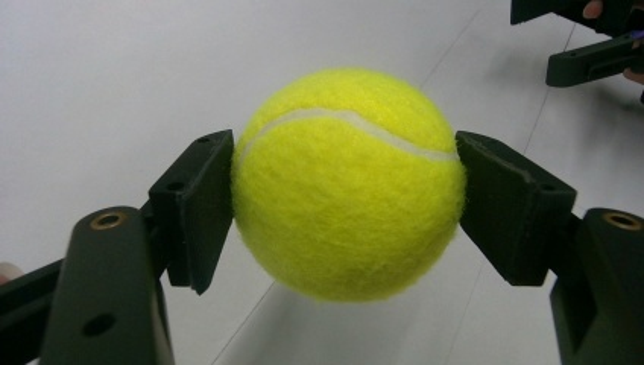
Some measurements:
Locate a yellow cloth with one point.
no yellow cloth visible
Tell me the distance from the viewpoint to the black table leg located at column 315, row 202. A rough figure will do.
no black table leg in this image
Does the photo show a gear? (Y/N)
N
